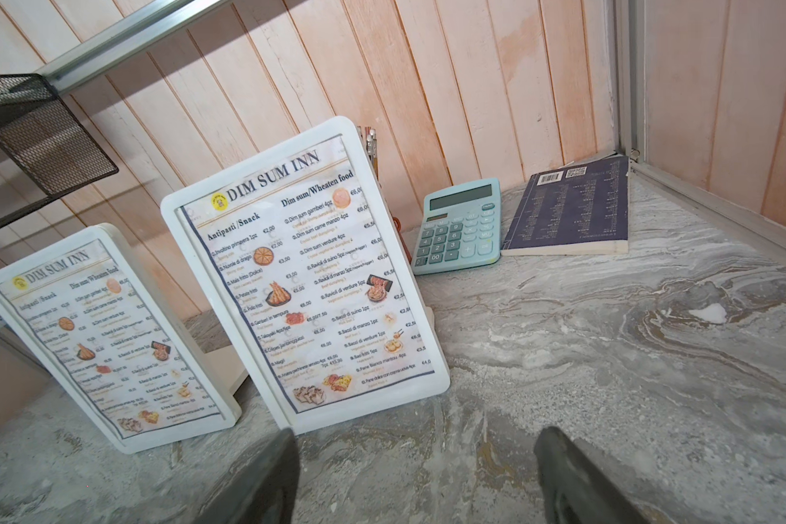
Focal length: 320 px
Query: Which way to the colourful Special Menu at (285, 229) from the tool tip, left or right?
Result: left
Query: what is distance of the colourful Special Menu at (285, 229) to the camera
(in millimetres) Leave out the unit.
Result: 262
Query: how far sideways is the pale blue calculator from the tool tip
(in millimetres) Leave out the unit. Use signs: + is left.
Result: -45
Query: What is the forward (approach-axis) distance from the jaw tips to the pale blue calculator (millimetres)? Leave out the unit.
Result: 346
